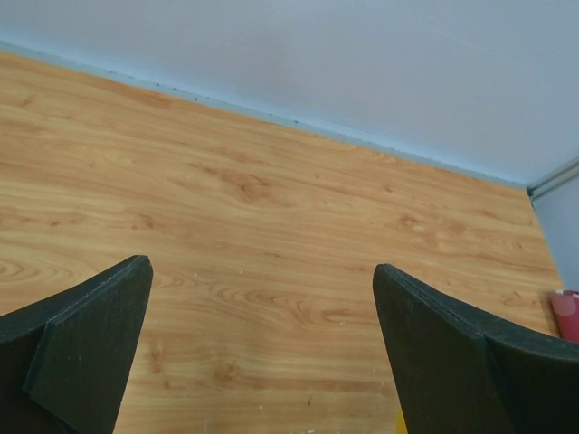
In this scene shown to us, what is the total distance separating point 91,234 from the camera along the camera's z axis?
18.72 inches

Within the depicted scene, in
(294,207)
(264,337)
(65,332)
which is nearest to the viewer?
(65,332)

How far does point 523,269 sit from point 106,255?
0.754 meters

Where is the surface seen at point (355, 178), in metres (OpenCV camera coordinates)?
(0.117, -0.069, 0.720)

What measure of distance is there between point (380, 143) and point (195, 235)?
0.447 m

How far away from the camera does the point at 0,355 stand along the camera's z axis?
0.062 metres

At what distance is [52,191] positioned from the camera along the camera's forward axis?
48.1cm

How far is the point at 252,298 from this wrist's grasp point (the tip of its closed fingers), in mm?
389

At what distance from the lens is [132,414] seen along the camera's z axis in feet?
1.324

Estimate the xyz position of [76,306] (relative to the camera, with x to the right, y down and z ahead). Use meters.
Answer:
(-0.052, 0.022, 0.090)

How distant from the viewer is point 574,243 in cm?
87.7

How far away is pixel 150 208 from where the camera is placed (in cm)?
52.5

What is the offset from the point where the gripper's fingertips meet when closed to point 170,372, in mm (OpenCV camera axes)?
(-126, 160, 290)

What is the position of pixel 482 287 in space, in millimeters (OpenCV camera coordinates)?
(343, 127, 717)

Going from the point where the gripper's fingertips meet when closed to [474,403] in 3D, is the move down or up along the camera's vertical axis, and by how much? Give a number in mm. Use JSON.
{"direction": "down", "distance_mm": 18}

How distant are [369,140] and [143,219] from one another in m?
0.478

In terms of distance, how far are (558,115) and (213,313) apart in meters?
0.732

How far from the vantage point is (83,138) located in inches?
20.97

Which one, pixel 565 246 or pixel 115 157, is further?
pixel 565 246

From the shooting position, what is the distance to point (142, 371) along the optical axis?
16.81 inches

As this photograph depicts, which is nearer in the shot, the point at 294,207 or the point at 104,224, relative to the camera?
the point at 104,224

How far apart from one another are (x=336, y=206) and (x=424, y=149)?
0.293 metres

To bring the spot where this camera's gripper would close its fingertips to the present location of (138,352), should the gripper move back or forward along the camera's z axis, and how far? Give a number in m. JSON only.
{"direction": "forward", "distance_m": 0.286}

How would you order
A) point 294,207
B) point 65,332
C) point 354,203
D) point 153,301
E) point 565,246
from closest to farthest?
point 65,332, point 153,301, point 294,207, point 354,203, point 565,246

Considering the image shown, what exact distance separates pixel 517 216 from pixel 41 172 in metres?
0.900

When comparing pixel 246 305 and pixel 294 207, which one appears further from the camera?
pixel 294 207

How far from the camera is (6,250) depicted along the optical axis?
427 mm
